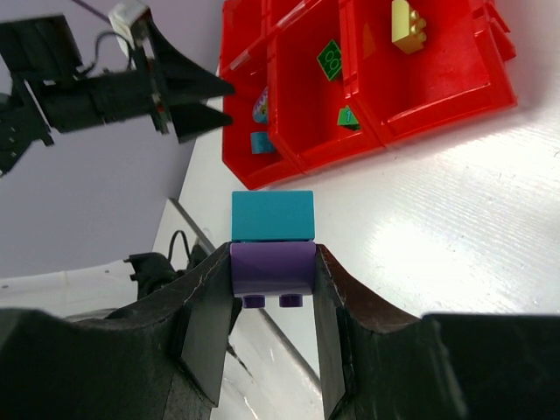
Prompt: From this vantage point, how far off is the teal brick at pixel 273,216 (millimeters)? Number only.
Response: 134

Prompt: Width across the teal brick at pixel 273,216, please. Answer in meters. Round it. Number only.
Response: 0.02

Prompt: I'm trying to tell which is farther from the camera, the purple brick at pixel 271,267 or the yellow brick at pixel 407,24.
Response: yellow brick

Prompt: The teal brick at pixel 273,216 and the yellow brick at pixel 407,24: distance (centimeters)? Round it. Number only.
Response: 30

